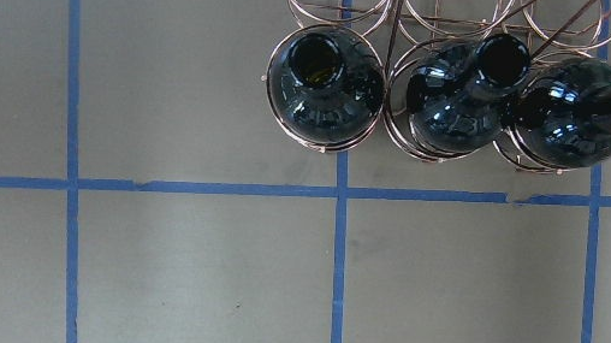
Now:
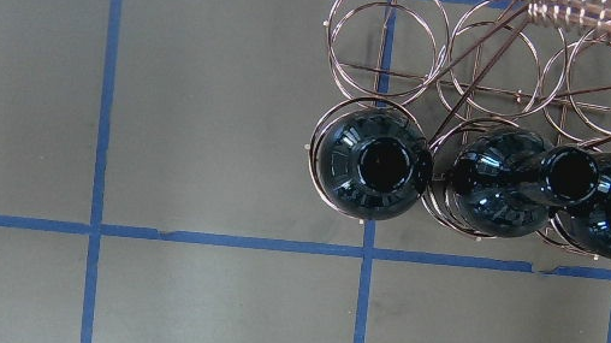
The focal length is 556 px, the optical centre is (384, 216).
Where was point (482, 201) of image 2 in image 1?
[436, 116]
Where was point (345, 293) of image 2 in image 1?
[322, 233]
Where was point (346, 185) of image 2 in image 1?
[300, 108]
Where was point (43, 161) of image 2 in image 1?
[17, 120]
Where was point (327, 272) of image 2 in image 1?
[303, 213]
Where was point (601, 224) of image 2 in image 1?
[557, 132]
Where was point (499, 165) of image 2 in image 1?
[446, 74]
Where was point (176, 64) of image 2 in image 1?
[138, 15]
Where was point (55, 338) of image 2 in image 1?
[42, 293]
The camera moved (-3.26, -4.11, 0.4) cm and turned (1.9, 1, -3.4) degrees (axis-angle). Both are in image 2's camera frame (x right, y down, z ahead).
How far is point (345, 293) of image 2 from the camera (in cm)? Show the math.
Same point in image 1: (322, 233)
Lens distortion: small
Without the rotation = (322, 233) rotated by (-1.9, -1, 3.4) degrees = (311, 248)
Disparity in y = 248 - 293 = -45 px
Pixels from centre = 248 - 216 = 32 px
Depth = (focal length * move down - pixels from centre * move ahead) / disparity = (556 * (-4.11) - 32 * 0.4) / (-45) = (-2285.16 - 12.8) / (-45) = -2297.96 / (-45) = 51.1 cm
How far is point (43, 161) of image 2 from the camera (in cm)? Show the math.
Same point in image 1: (17, 120)
Lens distortion: small
Without the rotation = (17, 120) rotated by (-1.9, -1, 3.4) degrees = (11, 116)
Disparity in y = 116 - 161 = -45 px
Pixels from centre = 116 - 216 = -100 px
Depth = (focal length * move down - pixels from centre * move ahead) / disparity = (556 * (-4.11) - (-100) * 0.4) / (-45) = (-2285.16 - (-40)) / (-45) = -2245.16 / (-45) = 49.9 cm
